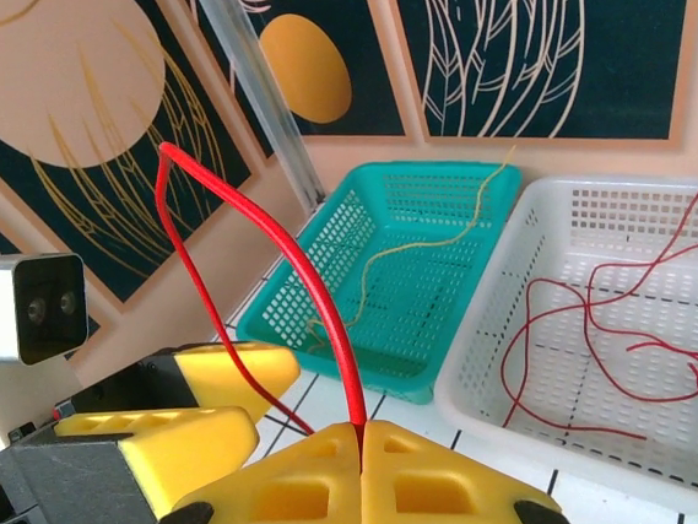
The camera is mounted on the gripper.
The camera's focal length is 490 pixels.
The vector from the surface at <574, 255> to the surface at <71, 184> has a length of 25.5 in.
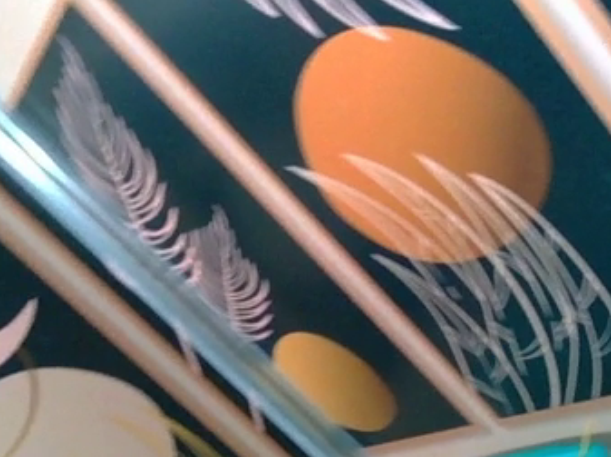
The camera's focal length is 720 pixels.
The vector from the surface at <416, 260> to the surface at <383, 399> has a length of 10.1 in.
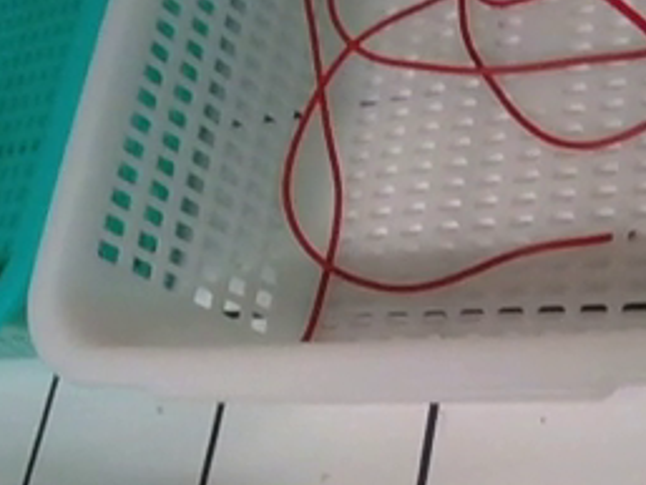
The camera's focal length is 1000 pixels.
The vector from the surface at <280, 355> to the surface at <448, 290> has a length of 4.7 in.
